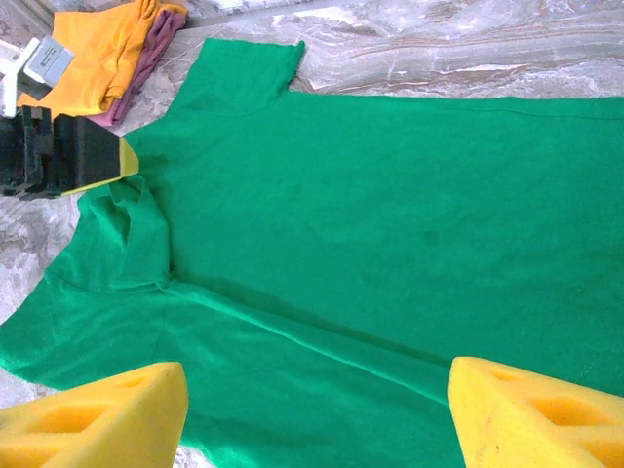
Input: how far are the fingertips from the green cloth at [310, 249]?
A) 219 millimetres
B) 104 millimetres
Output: A
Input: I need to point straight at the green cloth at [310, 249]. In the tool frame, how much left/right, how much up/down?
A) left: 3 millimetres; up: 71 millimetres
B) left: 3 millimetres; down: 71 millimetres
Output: B
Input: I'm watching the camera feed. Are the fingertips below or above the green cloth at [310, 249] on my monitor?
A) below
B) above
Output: A
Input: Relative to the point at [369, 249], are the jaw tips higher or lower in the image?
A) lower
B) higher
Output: A
